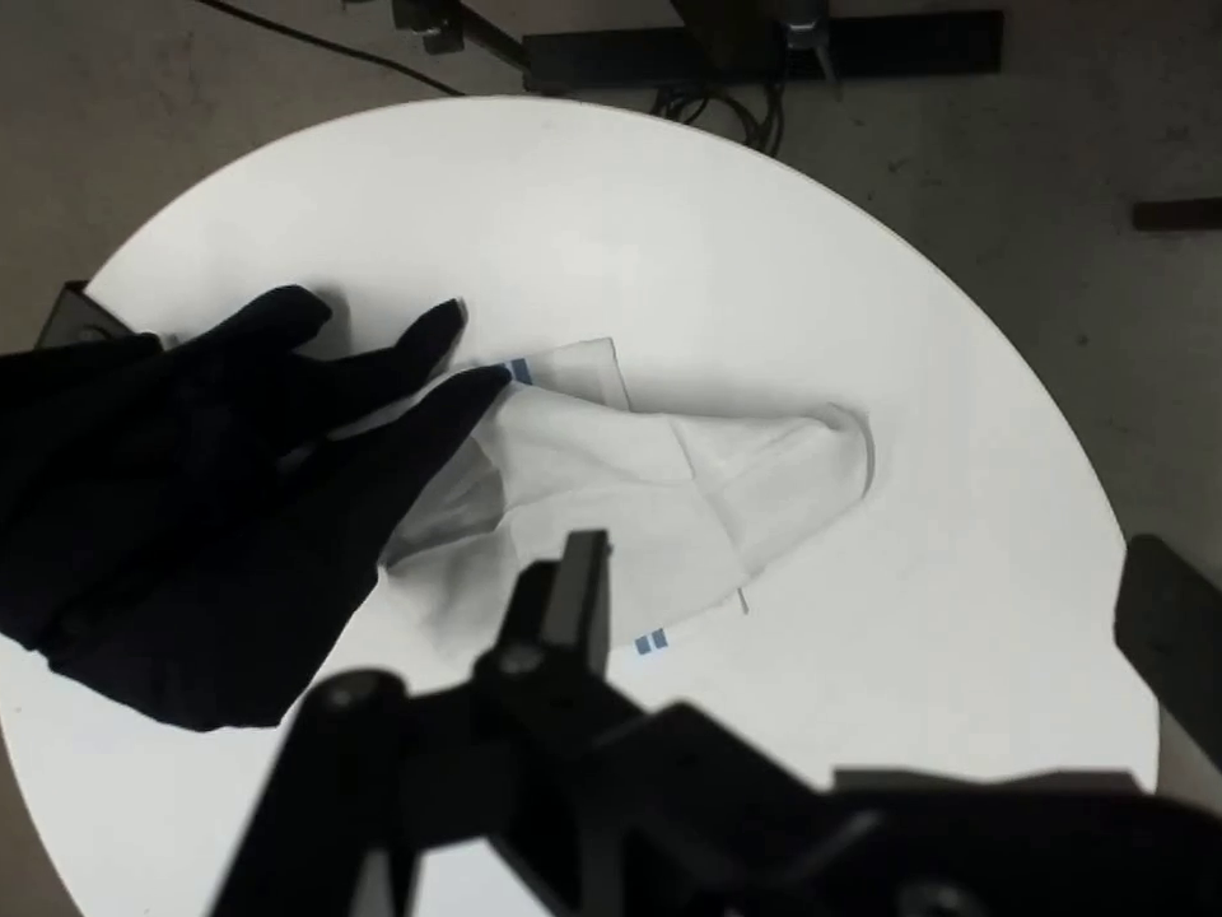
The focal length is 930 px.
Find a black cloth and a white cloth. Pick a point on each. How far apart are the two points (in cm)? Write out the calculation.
Black cloth: at (162, 511), depth ≈ 47.5 cm
White cloth: at (619, 511), depth ≈ 64.4 cm
Offset in the image plane ≈ 22.1 cm
Depth offset = 64.4 - 47.5 = 16.9 cm
Straight-line distance = sqrt(offset in the image plane^2 + depth offset^2) = sqrt(22.1^2 + 16.9^2) = 27.8 cm
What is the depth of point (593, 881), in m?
0.100
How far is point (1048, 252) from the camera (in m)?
1.240
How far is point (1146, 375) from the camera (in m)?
1.248
